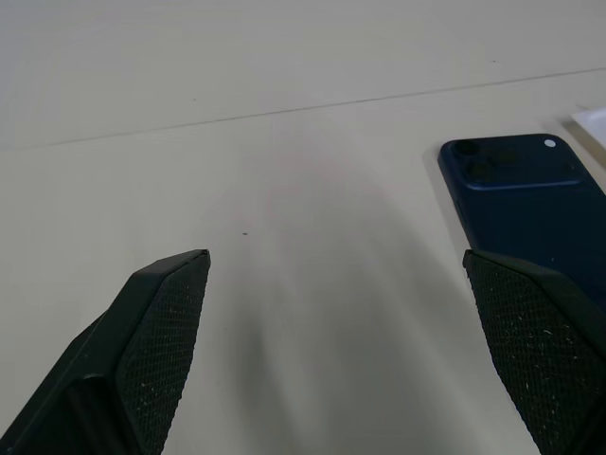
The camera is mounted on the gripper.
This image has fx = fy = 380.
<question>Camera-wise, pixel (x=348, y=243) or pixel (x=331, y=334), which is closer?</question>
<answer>Pixel (x=331, y=334).</answer>
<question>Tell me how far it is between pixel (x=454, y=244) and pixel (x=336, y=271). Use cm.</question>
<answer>About 6.5 cm.</answer>
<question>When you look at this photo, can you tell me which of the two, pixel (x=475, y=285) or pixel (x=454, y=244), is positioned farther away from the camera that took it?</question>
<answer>Pixel (x=454, y=244).</answer>
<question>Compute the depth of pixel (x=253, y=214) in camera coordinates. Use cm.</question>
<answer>About 21.2 cm.</answer>
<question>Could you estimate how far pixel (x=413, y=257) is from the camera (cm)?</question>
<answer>About 19.0 cm.</answer>
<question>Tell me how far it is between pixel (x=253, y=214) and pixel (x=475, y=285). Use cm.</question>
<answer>About 13.9 cm.</answer>
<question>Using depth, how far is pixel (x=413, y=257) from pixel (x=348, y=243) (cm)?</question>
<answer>About 3.3 cm.</answer>
